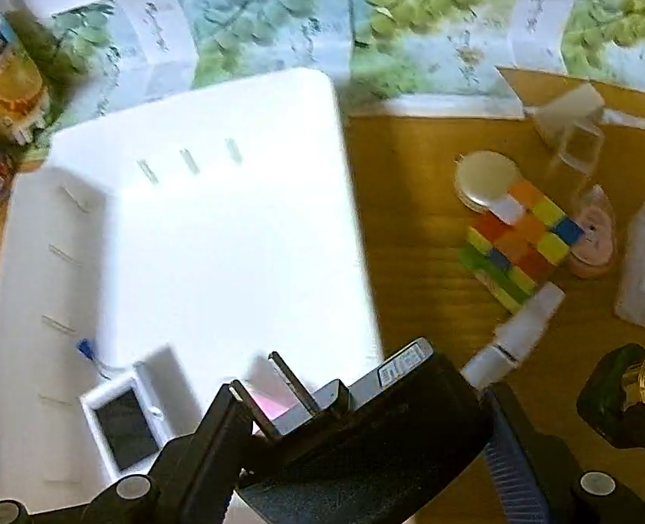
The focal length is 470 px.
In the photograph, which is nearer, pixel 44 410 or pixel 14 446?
pixel 14 446

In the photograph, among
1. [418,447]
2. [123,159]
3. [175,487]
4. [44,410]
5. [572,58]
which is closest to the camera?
[175,487]

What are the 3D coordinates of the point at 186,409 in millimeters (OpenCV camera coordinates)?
(-95, 101, 306)

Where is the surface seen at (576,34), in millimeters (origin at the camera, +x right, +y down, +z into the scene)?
(250, -232, 384)

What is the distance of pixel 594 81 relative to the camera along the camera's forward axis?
387 millimetres

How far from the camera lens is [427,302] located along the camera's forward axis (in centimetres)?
31.9

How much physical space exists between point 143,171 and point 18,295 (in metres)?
0.145

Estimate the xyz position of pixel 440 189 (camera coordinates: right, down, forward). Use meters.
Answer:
(0.091, -0.057, 0.354)

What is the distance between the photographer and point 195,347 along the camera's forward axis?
12.76 inches

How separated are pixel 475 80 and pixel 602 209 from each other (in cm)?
16.7

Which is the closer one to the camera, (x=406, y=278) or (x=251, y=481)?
(x=251, y=481)

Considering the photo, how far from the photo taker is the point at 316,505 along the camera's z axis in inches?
3.82

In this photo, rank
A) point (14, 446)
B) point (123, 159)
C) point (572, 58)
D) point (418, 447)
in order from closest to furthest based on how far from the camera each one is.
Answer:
1. point (418, 447)
2. point (14, 446)
3. point (123, 159)
4. point (572, 58)

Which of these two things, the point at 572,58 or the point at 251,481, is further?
the point at 572,58

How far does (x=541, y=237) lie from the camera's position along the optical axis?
10.61 inches

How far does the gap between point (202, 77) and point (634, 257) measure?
16.38 inches

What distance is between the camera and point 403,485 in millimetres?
96

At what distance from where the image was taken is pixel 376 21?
407 millimetres

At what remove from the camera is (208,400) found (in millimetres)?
307

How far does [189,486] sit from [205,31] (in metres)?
0.443

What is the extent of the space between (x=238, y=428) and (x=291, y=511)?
23 millimetres

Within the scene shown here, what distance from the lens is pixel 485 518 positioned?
0.839 feet

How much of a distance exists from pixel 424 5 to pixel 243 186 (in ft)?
0.767
